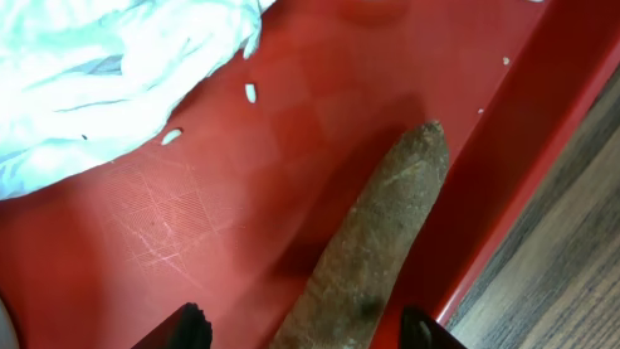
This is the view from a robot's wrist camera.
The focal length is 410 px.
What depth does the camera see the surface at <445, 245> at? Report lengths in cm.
~10.3 centimeters
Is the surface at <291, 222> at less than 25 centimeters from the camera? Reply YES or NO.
YES
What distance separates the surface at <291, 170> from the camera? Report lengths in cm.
~10.8 centimeters
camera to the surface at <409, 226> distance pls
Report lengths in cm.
~9.5 centimeters
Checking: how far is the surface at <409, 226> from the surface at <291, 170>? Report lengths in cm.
~3.4 centimeters
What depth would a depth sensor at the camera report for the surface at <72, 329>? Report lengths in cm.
~12.1 centimeters
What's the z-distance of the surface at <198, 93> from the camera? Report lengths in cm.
~10.3 centimeters
